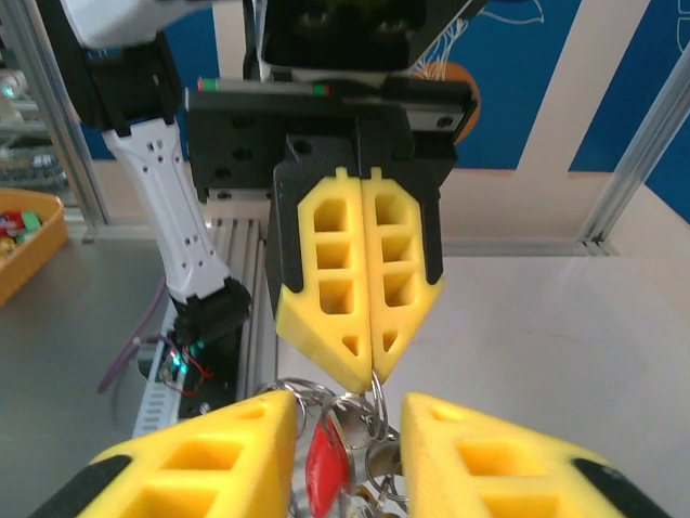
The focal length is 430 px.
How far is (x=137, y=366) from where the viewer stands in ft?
1.91

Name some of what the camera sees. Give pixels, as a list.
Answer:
- red-headed key (325, 468)

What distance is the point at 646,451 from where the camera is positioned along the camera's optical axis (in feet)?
1.81

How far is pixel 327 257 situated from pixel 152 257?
0.70 metres

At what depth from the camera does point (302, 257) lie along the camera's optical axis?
0.396 ft

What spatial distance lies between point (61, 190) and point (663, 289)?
1.17 m

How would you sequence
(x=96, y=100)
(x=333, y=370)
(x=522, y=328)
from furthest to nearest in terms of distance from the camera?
(x=522, y=328) > (x=96, y=100) > (x=333, y=370)

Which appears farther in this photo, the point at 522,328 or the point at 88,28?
the point at 522,328

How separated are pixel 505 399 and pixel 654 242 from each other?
0.47 metres

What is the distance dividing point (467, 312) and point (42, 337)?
0.65m

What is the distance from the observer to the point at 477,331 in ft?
2.23

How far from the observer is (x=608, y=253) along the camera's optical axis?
89.3 centimetres

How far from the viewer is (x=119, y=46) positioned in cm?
35.1

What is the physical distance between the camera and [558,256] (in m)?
0.86

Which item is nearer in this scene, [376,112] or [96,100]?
[376,112]

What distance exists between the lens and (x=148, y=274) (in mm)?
707

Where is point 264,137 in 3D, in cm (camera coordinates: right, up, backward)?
(-2.6, 3.9, -13.6)

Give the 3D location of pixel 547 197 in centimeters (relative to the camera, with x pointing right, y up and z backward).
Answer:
(41.8, 12.6, -87.4)
